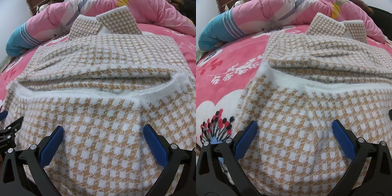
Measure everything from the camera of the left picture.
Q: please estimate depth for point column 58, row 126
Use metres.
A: I'd estimate 0.101 m.
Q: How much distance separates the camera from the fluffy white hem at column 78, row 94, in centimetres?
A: It's roughly 11.5 cm from the lens.
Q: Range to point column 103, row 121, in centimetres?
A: 10.0 cm from the camera.
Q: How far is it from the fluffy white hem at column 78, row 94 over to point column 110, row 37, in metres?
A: Around 0.166 m.
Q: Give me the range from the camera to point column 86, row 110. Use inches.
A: It's about 4.2 in away.
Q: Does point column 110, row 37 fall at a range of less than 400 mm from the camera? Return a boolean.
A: true
